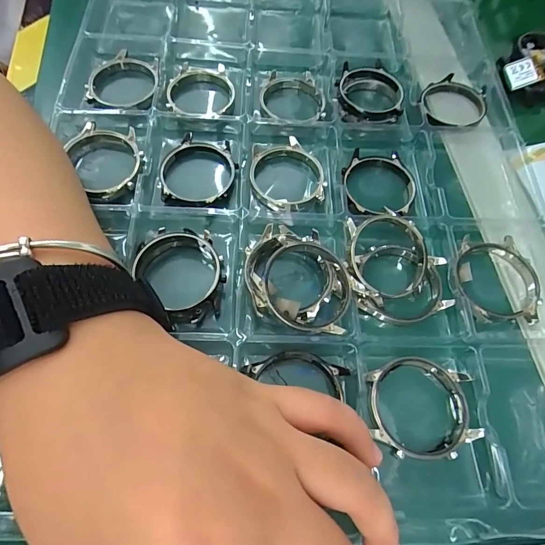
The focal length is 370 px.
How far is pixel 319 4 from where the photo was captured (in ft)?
1.011

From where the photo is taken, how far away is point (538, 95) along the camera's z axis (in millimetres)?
295

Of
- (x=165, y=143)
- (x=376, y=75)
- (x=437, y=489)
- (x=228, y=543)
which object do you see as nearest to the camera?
(x=228, y=543)

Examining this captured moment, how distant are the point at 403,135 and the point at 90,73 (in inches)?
8.78

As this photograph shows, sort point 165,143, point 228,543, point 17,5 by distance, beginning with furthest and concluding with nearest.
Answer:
point 17,5 → point 165,143 → point 228,543

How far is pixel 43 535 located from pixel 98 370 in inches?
1.80

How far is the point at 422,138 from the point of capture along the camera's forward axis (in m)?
0.252

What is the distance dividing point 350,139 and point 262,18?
0.148 m

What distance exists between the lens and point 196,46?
26.9cm

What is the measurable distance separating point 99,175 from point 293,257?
5.21 inches

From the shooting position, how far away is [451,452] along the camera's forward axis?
0.551 feet

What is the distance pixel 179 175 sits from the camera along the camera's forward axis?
0.778 feet

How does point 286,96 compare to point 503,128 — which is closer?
point 503,128

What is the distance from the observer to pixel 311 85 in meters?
0.266

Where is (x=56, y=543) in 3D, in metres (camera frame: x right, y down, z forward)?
(-0.060, 0.076, 0.103)

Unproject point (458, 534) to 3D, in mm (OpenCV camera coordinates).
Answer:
(81, 114, 159)

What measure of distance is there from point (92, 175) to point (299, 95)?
157 mm

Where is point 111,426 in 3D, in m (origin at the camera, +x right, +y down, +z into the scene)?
(-0.046, 0.044, 0.106)

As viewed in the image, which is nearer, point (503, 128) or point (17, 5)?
point (503, 128)

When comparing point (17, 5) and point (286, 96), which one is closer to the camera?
point (286, 96)

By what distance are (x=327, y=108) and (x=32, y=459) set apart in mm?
246

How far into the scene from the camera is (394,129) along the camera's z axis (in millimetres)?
251

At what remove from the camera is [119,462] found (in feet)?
0.335
